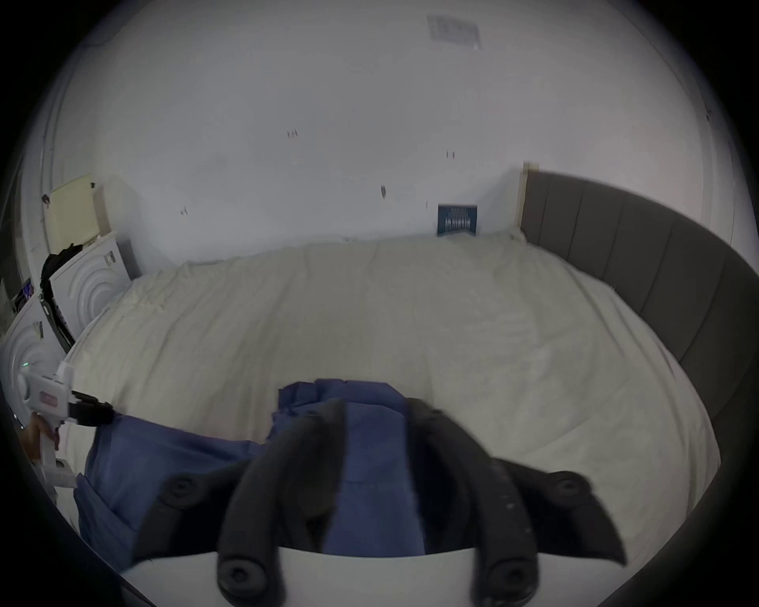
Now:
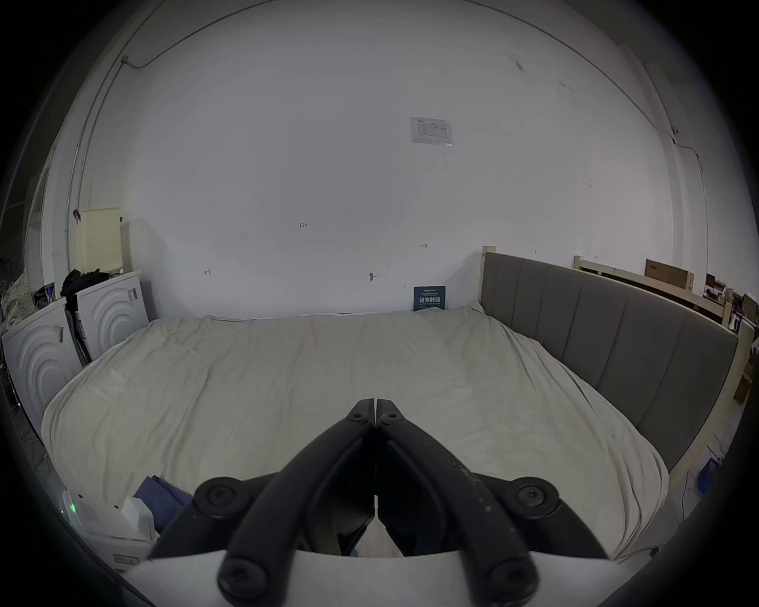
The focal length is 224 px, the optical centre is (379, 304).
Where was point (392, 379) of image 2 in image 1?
[427, 332]
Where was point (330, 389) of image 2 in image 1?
[326, 352]
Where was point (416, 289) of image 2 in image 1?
[441, 208]
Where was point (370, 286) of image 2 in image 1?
[382, 204]
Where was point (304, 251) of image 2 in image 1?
[295, 165]
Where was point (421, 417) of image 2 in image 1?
[486, 407]
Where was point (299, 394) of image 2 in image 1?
[277, 364]
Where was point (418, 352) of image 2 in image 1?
[459, 287]
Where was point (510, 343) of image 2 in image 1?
[576, 283]
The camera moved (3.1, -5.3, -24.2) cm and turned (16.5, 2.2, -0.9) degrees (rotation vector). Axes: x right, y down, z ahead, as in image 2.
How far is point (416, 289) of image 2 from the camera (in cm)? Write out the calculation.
Same point in image 1: (441, 208)
Lens distortion: too large to triangulate
Estimated depth ~ 118.4 cm
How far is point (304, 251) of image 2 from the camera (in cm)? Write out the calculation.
Same point in image 1: (295, 165)
Lens distortion: too large to triangulate
Estimated depth ~ 109.2 cm
